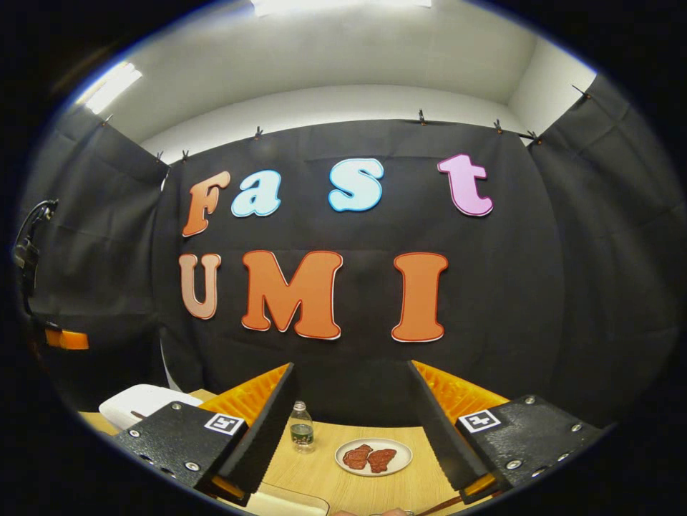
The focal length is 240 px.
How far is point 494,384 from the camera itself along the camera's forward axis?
0.532 meters

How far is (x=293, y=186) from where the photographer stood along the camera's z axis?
797 mm

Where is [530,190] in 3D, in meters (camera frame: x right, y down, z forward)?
(0.710, -0.296, 0.621)

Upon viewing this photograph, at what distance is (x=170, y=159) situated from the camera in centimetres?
108.9

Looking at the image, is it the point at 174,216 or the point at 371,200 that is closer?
the point at 371,200

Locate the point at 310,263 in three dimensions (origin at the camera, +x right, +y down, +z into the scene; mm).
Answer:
(-106, 19, 729)

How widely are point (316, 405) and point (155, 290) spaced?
930 mm

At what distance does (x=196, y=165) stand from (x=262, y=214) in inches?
25.45

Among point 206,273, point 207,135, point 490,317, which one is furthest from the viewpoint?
point 207,135

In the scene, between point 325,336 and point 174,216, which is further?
point 174,216

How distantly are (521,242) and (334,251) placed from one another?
638 mm

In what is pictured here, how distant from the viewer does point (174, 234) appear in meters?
0.874

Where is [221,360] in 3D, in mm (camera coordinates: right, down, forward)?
(-492, 459, 740)

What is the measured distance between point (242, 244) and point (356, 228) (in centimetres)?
42.4

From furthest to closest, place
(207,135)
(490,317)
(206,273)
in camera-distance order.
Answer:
(207,135) → (206,273) → (490,317)

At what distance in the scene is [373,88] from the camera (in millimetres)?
1083

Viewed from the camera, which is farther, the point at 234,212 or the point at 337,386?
the point at 234,212

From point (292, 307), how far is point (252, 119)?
127.7 cm

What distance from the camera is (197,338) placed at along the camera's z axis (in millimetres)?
775

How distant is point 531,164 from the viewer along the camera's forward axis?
2.091ft

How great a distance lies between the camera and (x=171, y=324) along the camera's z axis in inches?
30.65

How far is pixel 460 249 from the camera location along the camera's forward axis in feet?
2.121

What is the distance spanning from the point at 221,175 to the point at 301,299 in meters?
0.734
